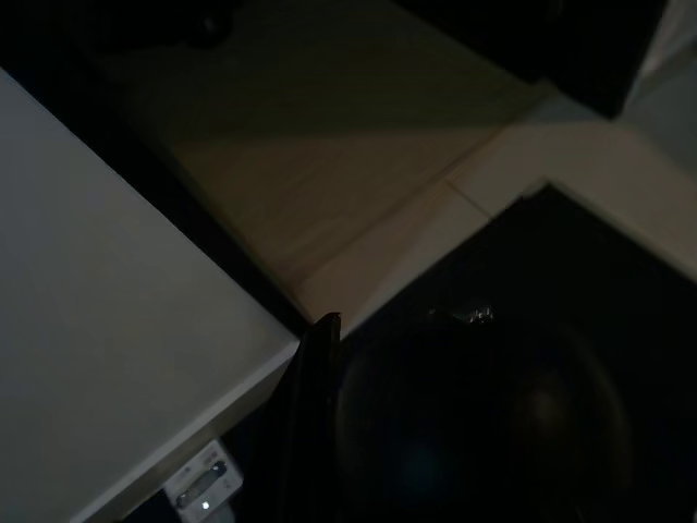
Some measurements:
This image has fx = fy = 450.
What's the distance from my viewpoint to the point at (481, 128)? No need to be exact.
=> About 102 cm
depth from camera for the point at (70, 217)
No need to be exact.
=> About 37 cm
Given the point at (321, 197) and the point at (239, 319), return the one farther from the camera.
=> The point at (321, 197)
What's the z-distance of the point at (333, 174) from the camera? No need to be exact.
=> About 106 cm
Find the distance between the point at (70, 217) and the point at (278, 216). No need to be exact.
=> About 68 cm
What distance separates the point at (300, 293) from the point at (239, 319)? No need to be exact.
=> About 31 cm
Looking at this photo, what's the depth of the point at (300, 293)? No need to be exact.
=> About 93 cm
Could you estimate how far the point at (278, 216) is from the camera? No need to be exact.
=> About 104 cm
